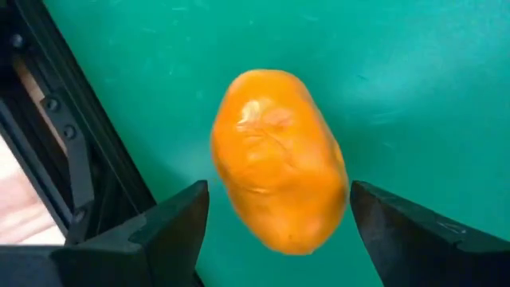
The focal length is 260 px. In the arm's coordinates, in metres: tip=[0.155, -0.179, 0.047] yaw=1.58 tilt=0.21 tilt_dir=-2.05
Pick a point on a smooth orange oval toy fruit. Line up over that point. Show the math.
Smooth orange oval toy fruit: at (277, 159)
Going straight down, the gripper lands at: (281, 188)
Gap right in the image ≈ -0.003 m
Gap up in the image ≈ 0.013 m
Image right, in the arm's axes = (cos(yaw), sin(yaw)) = (cos(1.58), sin(1.58)) = (-0.009, 1.000)
Image up, in the arm's axes = (-sin(yaw), cos(yaw)) = (-1.000, -0.009)
Move = gap right * image right + gap up * image up = -0.003 * (-0.009, 1.000) + 0.013 * (-1.000, -0.009) = (-0.013, -0.003) m
Goal = tip + move = (0.155, -0.179) + (-0.013, -0.003) = (0.142, -0.182) m
Length of the move = sqrt((-0.013)^2 + (-0.003)^2) = 0.013 m
Lined up before moving (within 0.02 m)? 0.013 < 0.02, so yes
